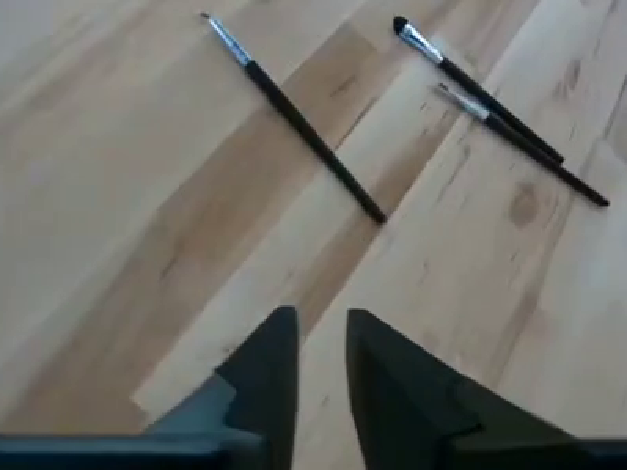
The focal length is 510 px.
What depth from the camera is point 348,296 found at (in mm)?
243

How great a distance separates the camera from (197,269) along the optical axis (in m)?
0.215

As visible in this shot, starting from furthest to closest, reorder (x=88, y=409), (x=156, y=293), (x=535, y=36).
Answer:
(x=535, y=36), (x=156, y=293), (x=88, y=409)

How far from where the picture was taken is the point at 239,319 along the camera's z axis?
0.217 metres

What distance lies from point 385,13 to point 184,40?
0.427ft

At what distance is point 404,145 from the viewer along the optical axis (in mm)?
286

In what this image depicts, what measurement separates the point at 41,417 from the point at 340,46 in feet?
0.766

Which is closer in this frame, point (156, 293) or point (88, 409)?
point (88, 409)

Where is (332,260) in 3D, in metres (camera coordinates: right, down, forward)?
(0.008, 0.012, 0.245)

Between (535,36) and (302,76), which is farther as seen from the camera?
(535,36)

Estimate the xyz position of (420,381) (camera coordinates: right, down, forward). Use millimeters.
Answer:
(15, 21, 74)

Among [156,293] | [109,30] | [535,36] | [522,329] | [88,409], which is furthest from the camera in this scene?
[535,36]

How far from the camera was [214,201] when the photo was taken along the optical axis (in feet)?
0.747

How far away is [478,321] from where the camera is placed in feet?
0.894

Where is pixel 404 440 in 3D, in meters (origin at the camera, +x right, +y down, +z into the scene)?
(0.013, 0.029, 0.072)

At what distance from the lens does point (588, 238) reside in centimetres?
32.9

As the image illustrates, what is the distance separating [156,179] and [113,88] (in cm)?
4.6

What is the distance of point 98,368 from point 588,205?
308 mm

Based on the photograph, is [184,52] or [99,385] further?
[184,52]

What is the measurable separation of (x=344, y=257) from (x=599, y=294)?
175mm

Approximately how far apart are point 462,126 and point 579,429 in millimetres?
181

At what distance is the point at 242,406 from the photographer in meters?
0.063

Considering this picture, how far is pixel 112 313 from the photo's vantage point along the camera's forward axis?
19.5 centimetres
